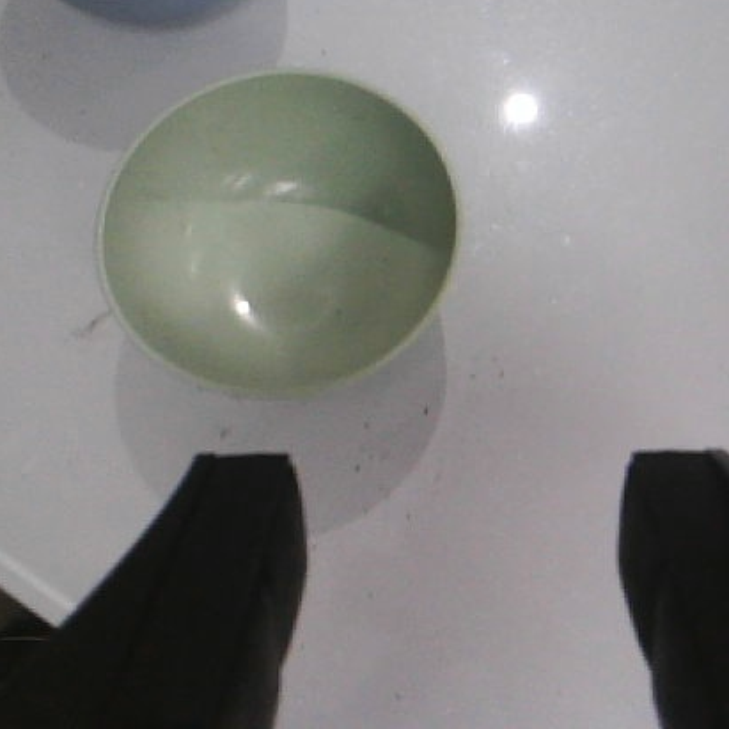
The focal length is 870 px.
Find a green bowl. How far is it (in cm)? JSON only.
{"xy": [275, 240], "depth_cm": 37.9}
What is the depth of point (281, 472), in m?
0.104
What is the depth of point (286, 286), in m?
0.372
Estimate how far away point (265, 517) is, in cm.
9.6
